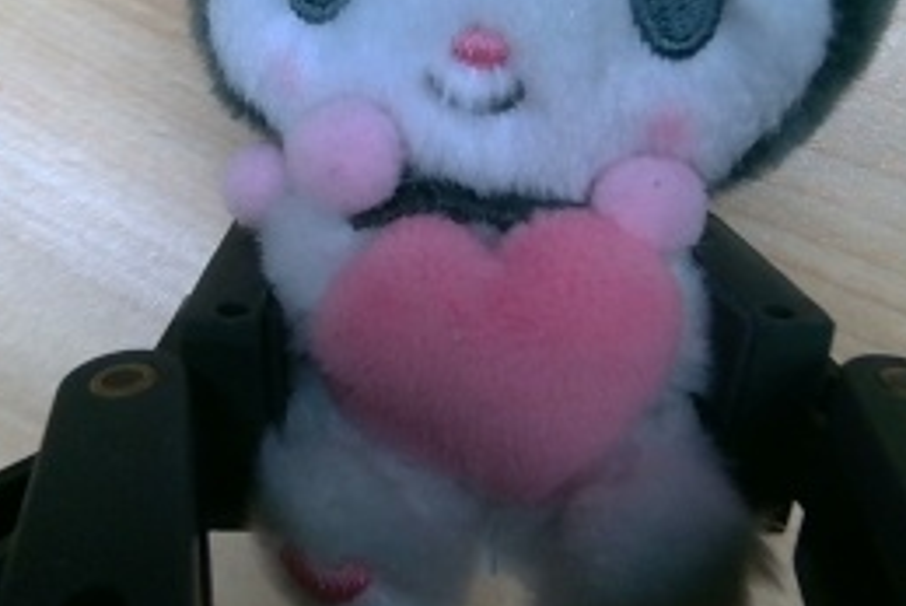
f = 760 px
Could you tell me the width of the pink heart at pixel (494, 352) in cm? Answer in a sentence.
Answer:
Side to side, the width of the pink heart at pixel (494, 352) is about 3.2 centimeters.
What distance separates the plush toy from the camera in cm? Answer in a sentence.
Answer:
The plush toy appears at a camera distance of 7.1 centimeters.
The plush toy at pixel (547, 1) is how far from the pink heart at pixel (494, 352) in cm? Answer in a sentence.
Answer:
In the real scene, the pink heart at pixel (494, 352) and the plush toy at pixel (547, 1) are separated by 3.3 centimeters, point to point.
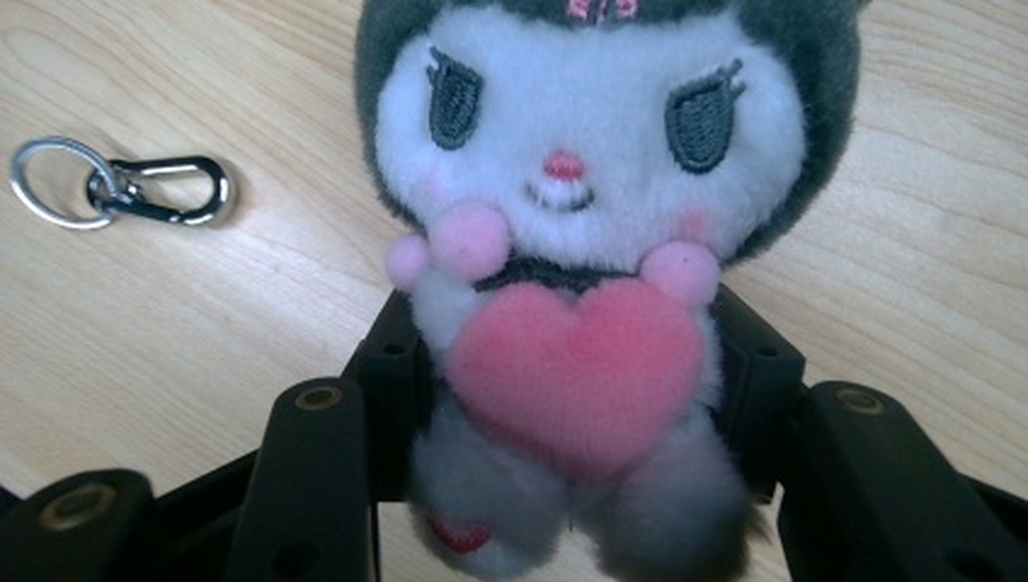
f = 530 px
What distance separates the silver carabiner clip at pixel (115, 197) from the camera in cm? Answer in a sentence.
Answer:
The silver carabiner clip at pixel (115, 197) appears at a camera distance of 16.6 centimeters.
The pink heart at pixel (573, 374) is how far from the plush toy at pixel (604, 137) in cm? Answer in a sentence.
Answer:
In the real scene, the plush toy at pixel (604, 137) and the pink heart at pixel (573, 374) are separated by 3.3 centimeters, point to point.
